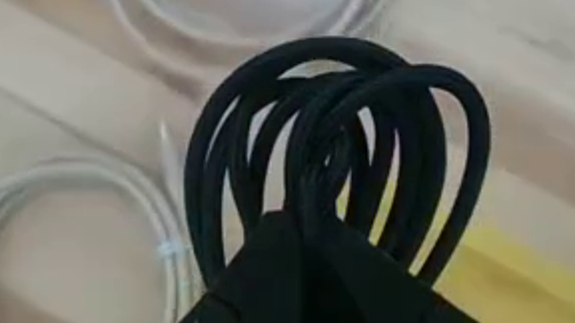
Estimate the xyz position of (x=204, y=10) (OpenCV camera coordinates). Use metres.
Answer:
(-0.046, -0.082, 0.347)

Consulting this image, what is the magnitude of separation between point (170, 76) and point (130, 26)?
36mm

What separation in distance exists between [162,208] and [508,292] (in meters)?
0.18

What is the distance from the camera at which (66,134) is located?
1.144ft

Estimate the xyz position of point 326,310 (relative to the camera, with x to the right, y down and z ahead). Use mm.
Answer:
(5, 19, 85)

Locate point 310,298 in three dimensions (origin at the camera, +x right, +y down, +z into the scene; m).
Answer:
(0.003, 0.018, 0.089)

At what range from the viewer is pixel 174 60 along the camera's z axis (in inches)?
13.68

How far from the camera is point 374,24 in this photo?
34.6cm

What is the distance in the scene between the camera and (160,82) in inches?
13.69

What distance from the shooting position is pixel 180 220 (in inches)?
13.19

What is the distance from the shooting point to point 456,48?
34.5 cm

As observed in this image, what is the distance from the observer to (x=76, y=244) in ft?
1.14

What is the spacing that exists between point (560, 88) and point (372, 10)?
0.345 ft

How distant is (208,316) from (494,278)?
300 mm

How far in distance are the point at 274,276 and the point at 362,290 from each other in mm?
11

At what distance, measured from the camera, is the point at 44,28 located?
348 mm

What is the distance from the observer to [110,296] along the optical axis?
0.35 meters

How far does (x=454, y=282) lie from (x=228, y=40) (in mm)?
173
